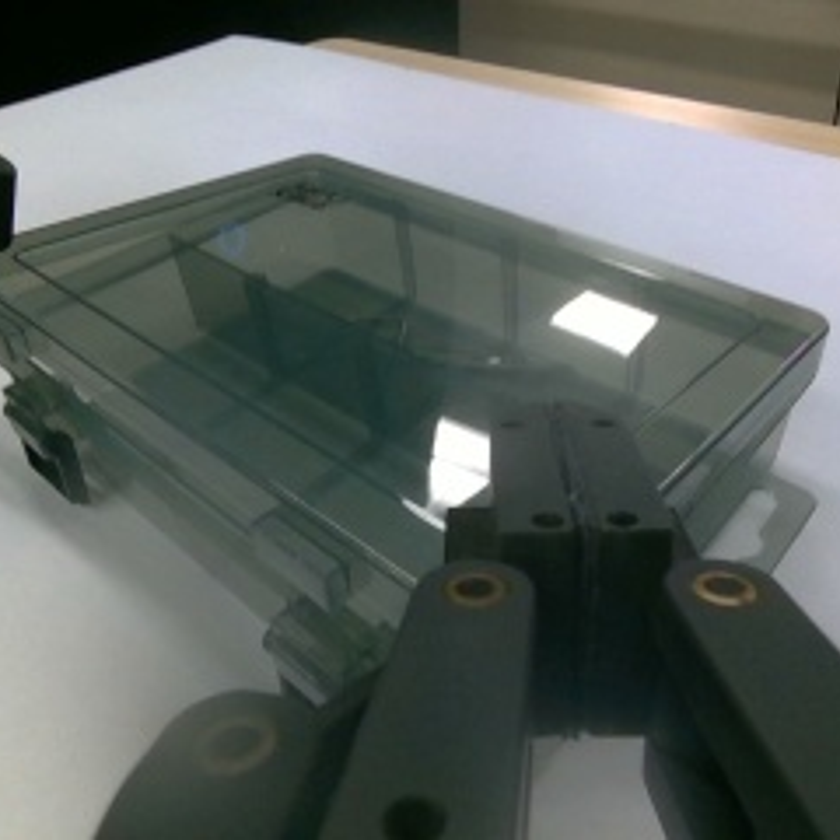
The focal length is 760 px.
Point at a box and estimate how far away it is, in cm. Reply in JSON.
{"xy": [267, 334], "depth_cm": 23.6}
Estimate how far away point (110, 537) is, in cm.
20.6
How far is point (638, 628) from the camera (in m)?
0.079
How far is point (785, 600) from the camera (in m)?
0.067
